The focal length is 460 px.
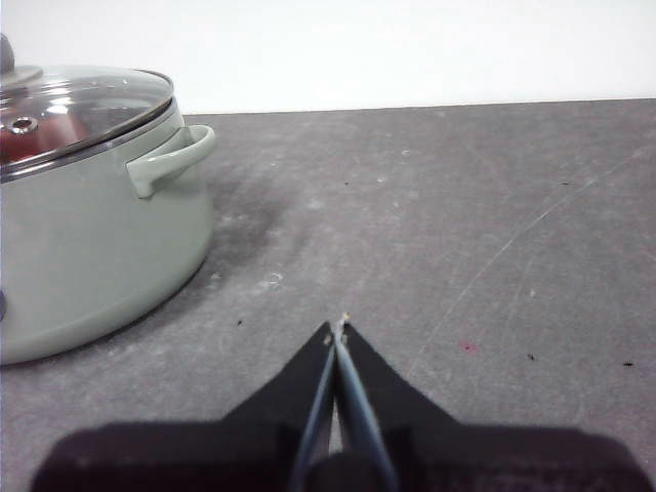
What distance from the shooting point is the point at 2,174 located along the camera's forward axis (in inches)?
9.73

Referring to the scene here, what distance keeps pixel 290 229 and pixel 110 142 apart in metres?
0.194

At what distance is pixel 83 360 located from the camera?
318 mm

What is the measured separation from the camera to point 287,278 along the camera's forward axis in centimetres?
37.7

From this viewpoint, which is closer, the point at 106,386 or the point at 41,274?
the point at 41,274

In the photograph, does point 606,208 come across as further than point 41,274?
Yes

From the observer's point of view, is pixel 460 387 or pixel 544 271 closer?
pixel 460 387

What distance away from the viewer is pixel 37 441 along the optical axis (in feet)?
0.868

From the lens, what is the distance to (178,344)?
0.322 metres

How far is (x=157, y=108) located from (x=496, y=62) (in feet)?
1.779

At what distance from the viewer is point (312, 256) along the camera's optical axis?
1.313 feet

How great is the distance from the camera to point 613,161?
0.498 meters

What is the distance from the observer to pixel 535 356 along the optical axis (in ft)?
0.921

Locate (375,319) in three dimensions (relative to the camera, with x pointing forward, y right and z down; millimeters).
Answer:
(324, 28, 53)

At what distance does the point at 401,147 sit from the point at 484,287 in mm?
304

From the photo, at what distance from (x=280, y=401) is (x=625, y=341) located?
0.899 feet

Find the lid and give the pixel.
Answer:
(93, 97)

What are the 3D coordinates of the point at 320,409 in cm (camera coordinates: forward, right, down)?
(9.6, -0.3, 3.4)
